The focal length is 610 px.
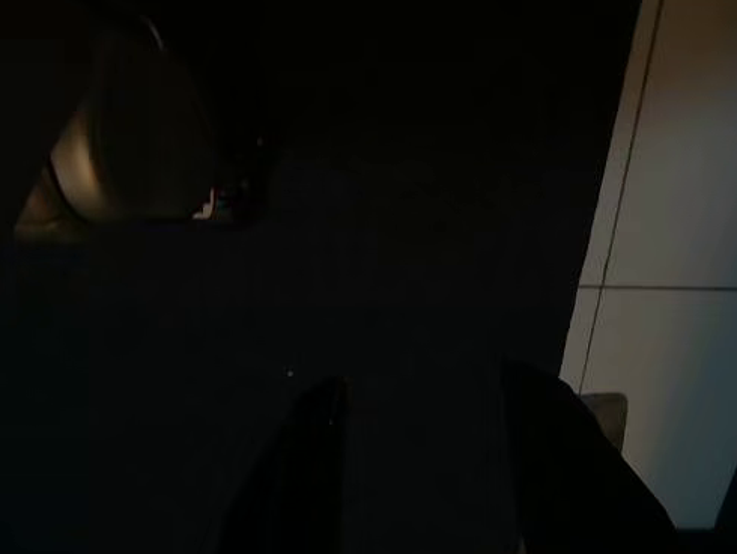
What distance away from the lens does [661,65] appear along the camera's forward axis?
0.62 metres

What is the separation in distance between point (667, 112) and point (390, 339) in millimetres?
383

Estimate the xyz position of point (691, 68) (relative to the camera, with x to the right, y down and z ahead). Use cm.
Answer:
(32.9, -21.2, 62.1)

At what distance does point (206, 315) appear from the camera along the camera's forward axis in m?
0.69

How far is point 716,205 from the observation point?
2.249ft

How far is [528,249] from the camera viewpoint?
67.5 centimetres

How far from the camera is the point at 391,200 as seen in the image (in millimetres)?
640

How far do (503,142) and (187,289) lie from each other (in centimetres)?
37.2

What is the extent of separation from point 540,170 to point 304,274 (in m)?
0.28

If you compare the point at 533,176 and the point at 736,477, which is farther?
the point at 736,477

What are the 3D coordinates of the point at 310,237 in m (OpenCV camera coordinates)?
(-0.062, -0.042, 0.651)

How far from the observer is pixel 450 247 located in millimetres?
666

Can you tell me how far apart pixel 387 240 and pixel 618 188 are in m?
0.26

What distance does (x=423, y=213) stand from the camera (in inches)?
25.50

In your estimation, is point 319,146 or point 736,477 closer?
point 319,146

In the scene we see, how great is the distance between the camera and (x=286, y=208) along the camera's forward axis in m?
0.64

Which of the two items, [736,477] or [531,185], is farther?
[736,477]

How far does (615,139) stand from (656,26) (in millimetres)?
111

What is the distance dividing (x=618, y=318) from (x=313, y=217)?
0.39 metres

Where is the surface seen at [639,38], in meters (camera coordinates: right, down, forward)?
(0.267, -0.234, 0.602)

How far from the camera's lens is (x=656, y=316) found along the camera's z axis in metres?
0.74
